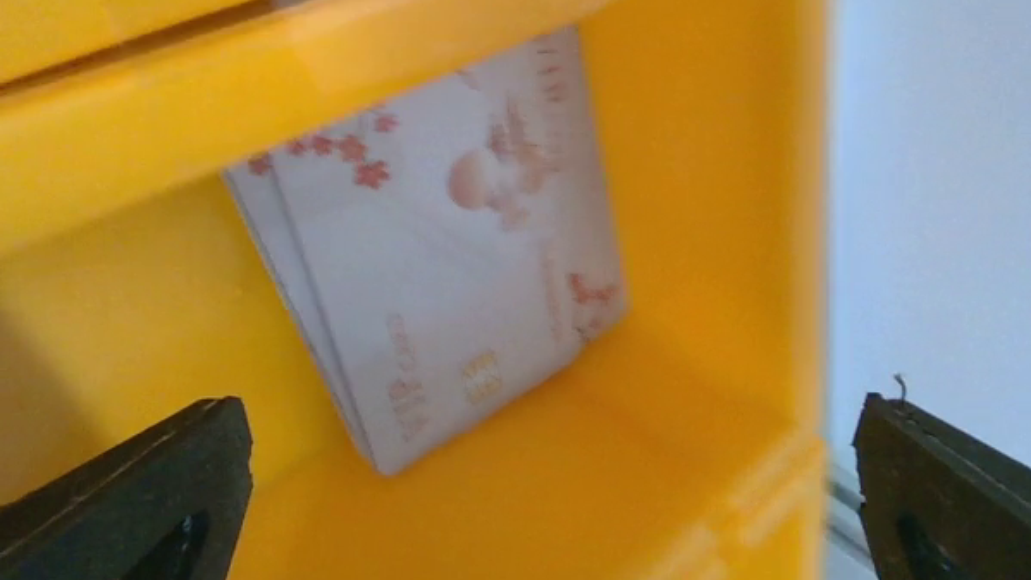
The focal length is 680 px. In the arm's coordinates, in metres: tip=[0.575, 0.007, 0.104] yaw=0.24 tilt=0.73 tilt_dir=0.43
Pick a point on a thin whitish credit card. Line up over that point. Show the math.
Thin whitish credit card: pixel (434, 234)
Where the gripper would land: (389, 312)
Gap right in the picture ≈ 0.010 m
Gap up in the picture ≈ 0.014 m
Picture right, in the arm's axes = (cos(yaw), sin(yaw)) = (cos(0.24), sin(0.24)) = (0.971, 0.238)
Picture up, in the arm's axes = (-sin(yaw), cos(yaw)) = (-0.238, 0.971)
Move = gap right × picture right + gap up × picture up = 0.010 × (0.971, 0.238) + 0.014 × (-0.238, 0.971) = (0.006, 0.016) m
Goal = tip + move = (0.575, 0.007) + (0.006, 0.016) = (0.581, 0.023) m
Distance to move = √(0.006² + 0.016²) = 0.017 m
Lined up before the move (within 0.02 m)? 0.017 < 0.02, so yes
